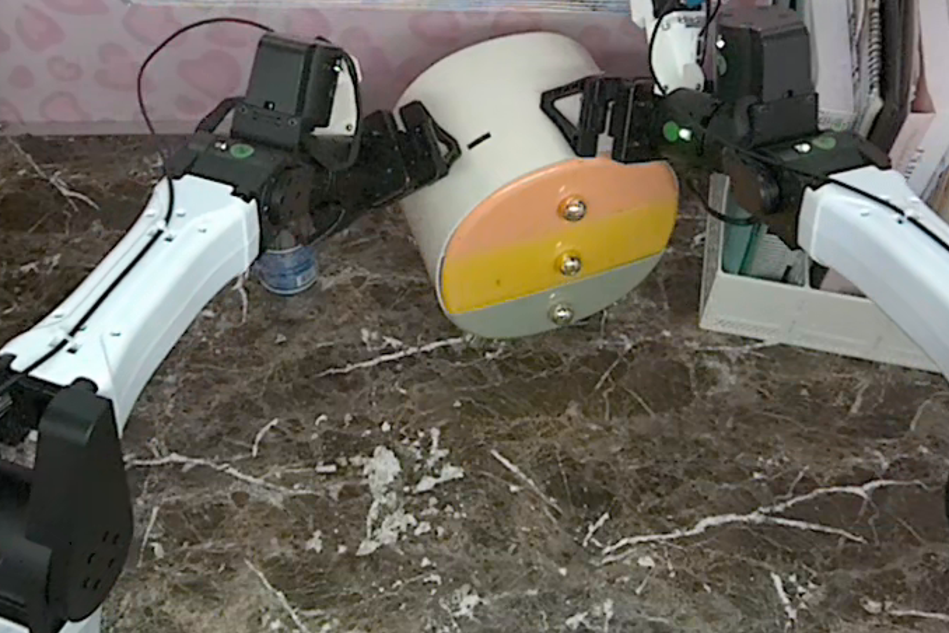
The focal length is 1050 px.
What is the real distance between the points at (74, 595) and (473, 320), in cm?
50.3
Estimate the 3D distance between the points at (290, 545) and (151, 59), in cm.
43.3
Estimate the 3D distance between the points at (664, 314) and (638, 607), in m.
0.302
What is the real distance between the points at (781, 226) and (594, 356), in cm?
37.1
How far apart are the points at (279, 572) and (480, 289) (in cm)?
29.8
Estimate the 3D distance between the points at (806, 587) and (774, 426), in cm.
15.3
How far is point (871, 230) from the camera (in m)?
0.628
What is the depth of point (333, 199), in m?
0.781
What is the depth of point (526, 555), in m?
0.906
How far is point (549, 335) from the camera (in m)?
1.042
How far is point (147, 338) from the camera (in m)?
0.562
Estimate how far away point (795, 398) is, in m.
0.999
